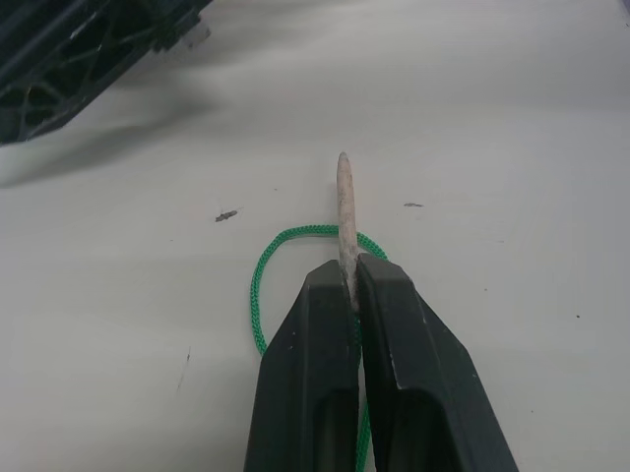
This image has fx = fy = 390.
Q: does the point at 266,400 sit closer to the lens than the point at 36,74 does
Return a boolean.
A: true
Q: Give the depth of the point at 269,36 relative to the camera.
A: The depth is 177mm.
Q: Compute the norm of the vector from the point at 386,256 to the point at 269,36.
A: About 124mm, straight-line.
